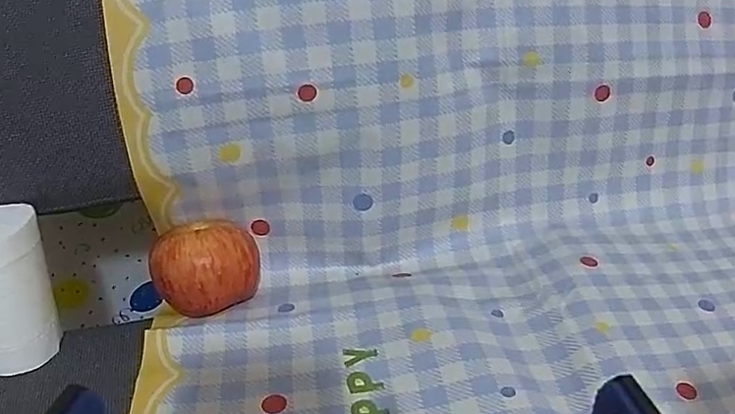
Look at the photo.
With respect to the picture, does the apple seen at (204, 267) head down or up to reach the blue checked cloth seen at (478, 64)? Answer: up
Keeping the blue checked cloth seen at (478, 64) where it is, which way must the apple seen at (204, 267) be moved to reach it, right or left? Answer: right
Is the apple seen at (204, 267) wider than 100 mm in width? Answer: no
